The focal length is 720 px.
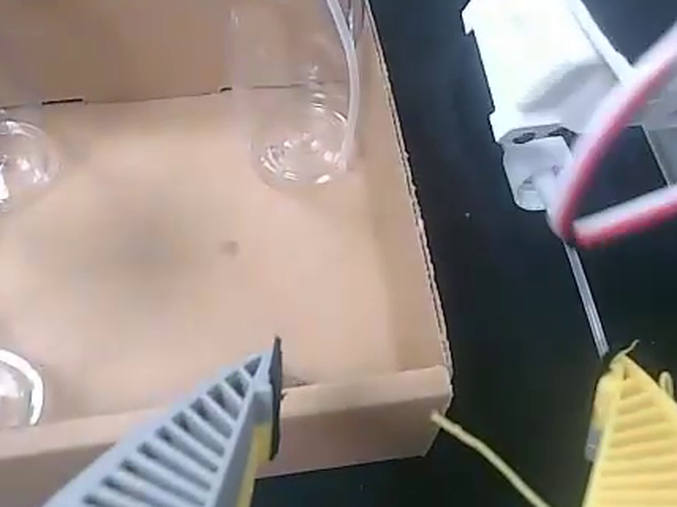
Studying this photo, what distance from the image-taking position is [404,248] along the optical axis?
0.212 m

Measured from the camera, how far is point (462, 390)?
217 millimetres

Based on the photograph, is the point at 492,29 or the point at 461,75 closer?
the point at 492,29

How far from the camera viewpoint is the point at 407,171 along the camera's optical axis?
8.12 inches

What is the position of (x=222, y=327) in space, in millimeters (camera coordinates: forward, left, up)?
(230, 37, -24)

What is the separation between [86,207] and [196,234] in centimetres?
4.2

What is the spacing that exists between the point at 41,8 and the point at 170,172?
67 millimetres

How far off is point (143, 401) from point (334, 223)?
0.279 ft

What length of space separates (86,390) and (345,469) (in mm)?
82

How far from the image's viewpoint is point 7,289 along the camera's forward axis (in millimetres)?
240

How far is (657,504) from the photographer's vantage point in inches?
3.59

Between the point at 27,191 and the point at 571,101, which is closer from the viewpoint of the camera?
the point at 571,101

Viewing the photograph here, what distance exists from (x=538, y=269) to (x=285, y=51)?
0.359 feet

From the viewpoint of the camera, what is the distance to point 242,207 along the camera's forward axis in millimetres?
253

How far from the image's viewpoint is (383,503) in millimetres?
203

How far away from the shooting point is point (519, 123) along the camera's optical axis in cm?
18.6

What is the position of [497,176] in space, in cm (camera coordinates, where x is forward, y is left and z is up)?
(25.6, -5.7, 2.8)

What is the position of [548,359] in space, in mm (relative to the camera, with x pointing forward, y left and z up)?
(221, -64, -32)

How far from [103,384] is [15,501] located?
1.58 inches

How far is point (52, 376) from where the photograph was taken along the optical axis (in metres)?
0.224

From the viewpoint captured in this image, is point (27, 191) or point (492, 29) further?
point (27, 191)
